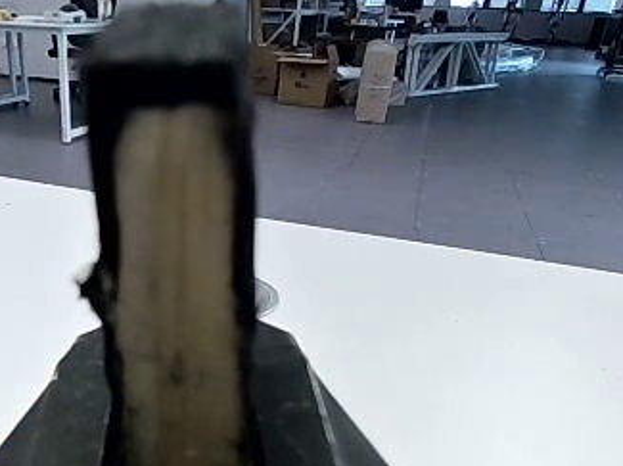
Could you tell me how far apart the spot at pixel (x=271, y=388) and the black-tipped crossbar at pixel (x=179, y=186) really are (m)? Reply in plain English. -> The distance separating the spot at pixel (x=271, y=388) and the black-tipped crossbar at pixel (x=179, y=186) is roughly 0.029 m.
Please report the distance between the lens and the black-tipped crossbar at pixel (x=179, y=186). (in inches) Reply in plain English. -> The camera sees the black-tipped crossbar at pixel (x=179, y=186) at a depth of 2.1 in.
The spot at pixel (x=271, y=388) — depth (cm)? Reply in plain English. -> The spot at pixel (x=271, y=388) is at a depth of 6.9 cm.
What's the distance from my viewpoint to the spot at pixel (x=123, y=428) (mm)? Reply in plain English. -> The range from the camera to the spot at pixel (x=123, y=428) is 57 mm.
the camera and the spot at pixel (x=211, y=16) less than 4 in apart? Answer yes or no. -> yes
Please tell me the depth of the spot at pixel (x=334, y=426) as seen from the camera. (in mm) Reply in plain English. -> The spot at pixel (x=334, y=426) has a depth from the camera of 67 mm.
